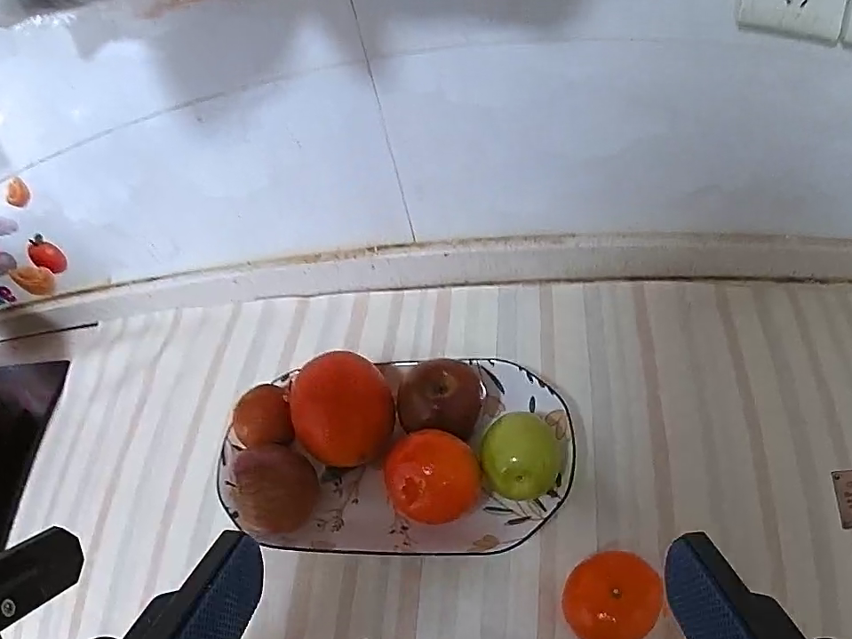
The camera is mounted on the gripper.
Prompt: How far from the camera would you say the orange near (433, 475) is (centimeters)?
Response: About 34.4 cm.

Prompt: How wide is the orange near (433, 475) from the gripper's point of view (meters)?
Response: About 0.062 m.

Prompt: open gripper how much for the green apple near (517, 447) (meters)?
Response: About 0.052 m.

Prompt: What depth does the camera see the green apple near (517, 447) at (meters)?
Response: About 0.348 m.

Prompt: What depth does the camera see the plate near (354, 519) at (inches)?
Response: About 15.3 in.

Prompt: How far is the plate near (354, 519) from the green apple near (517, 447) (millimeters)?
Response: About 134 mm.

